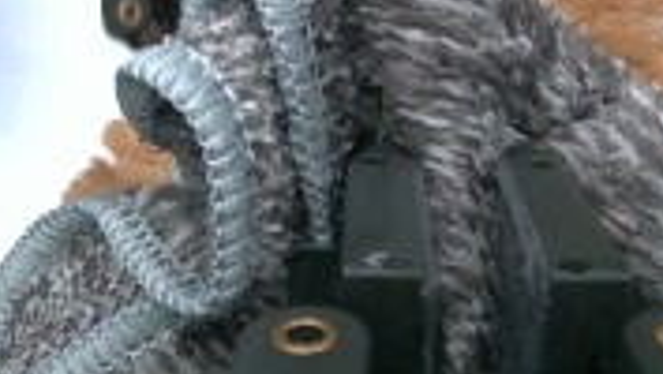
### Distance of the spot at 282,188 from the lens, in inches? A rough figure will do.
~4 in

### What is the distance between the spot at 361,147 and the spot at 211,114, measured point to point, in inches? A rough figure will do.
~1 in

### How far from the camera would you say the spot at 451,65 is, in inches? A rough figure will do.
~4 in

